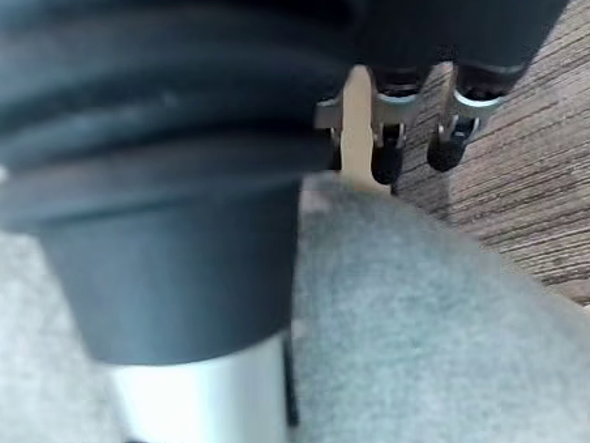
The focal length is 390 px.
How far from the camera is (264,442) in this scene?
65mm

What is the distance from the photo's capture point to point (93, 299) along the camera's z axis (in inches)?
2.38

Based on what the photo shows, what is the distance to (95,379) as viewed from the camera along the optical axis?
0.08 m

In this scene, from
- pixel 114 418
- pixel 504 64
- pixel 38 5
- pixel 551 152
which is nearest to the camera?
pixel 38 5

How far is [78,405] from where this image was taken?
0.263 feet

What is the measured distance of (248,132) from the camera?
0.05m

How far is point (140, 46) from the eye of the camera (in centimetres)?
4.9

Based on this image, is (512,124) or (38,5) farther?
(512,124)

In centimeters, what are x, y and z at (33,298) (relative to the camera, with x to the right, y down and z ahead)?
(-5.7, 1.7, 9.0)

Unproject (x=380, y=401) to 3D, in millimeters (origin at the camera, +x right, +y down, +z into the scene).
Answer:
(18, 39, 80)

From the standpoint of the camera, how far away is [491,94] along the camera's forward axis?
12.0 centimetres

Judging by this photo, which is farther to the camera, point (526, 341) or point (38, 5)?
point (526, 341)

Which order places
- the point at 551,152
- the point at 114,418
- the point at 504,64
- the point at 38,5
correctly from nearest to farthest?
the point at 38,5 < the point at 114,418 < the point at 504,64 < the point at 551,152

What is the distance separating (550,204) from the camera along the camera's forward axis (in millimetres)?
535

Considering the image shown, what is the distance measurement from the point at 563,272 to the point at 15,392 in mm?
600

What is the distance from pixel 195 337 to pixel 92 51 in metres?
0.04

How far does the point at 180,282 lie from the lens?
5.8 cm

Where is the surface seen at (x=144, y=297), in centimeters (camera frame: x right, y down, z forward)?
(-2.2, 1.1, 5.8)

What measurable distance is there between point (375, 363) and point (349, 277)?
2.1 centimetres

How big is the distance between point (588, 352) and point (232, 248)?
9.2cm

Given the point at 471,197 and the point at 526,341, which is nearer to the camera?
the point at 526,341

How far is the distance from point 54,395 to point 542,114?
660 millimetres

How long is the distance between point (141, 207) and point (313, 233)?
0.05m
